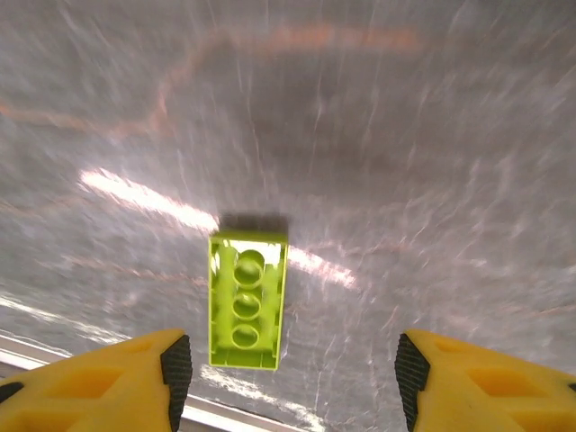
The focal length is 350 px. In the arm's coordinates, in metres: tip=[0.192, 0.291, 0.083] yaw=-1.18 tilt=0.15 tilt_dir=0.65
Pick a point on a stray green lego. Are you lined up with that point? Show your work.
Stray green lego: at (247, 300)
Going straight down, the gripper lands at: (298, 248)
Gap right in the picture ≈ -0.023 m
Gap up in the picture ≈ -0.021 m
Picture right, in the arm's axes = (cos(yaw), sin(yaw)) = (cos(-1.18), sin(-1.18)) = (0.381, -0.925)
Picture up, in the arm's axes = (-sin(yaw), cos(yaw)) = (0.925, 0.381)
Move = gap right × picture right + gap up × picture up = -0.023 × (0.381, -0.925) + (-0.021) × (0.925, 0.381) = (-0.028, 0.013) m
New position = tip + move = (0.192, 0.291) + (-0.028, 0.013) = (0.164, 0.304) m
Length of the move = √((-0.028)² + 0.013²) = 0.031 m
Lined up (within 0.02 m)? 0.031 ≥ 0.02, so no
